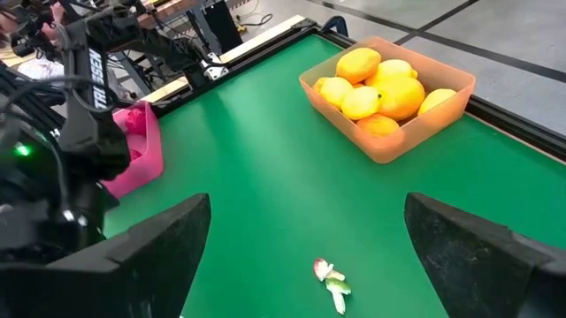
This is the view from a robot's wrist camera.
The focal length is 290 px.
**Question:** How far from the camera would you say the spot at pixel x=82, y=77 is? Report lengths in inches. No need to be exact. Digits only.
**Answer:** 15

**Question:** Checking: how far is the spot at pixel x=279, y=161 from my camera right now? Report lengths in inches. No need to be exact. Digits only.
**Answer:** 21

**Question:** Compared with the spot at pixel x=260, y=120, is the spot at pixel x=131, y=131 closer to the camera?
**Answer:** no

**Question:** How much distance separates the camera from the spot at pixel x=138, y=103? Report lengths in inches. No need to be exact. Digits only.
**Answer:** 30

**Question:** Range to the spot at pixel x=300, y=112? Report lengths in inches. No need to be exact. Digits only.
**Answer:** 24

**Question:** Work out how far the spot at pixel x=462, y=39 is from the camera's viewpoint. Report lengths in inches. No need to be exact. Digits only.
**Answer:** 80

